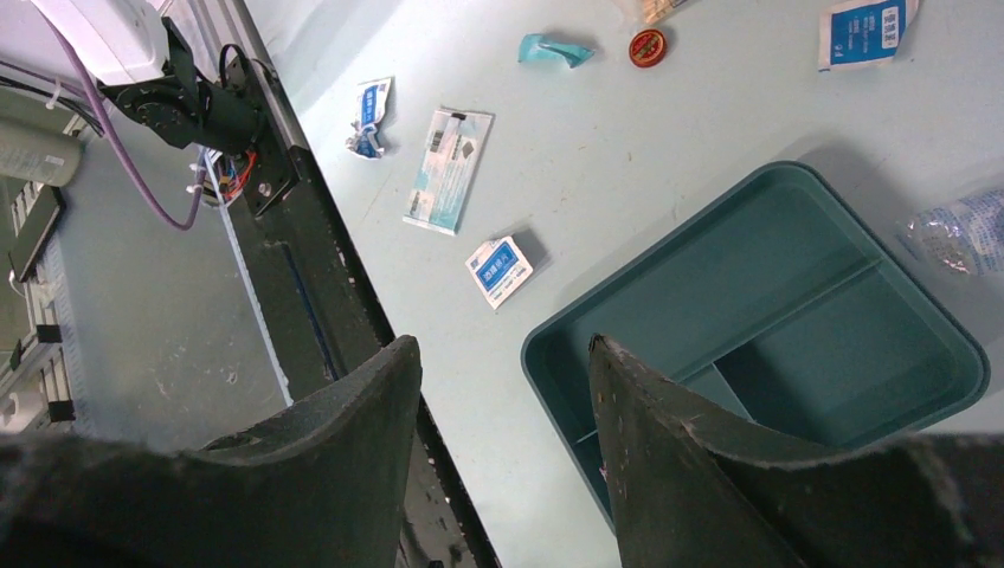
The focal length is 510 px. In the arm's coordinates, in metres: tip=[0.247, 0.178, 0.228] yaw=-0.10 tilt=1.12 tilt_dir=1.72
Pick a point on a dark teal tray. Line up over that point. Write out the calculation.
Dark teal tray: pixel (768, 307)
Going straight down, the gripper lands at: (652, 361)
Offset right in the image ≈ 0.072 m
Offset up in the image ≈ 0.031 m
Image right, in the arm's axes = (cos(yaw), sin(yaw)) = (cos(-0.10), sin(-0.10)) = (0.995, -0.100)
Image up, in the arm's axes = (-sin(yaw), cos(yaw)) = (0.100, 0.995)
Move = offset right · image right + offset up · image up = 0.072 · (0.995, -0.100) + 0.031 · (0.100, 0.995) = (0.075, 0.024) m
Goal = tip + move = (0.247, 0.178) + (0.075, 0.024) = (0.322, 0.202) m
Length of the move = √(0.075² + 0.024²) = 0.079 m
Lined up to begin with (within 0.02 m)? 0.079 ≥ 0.02, so no
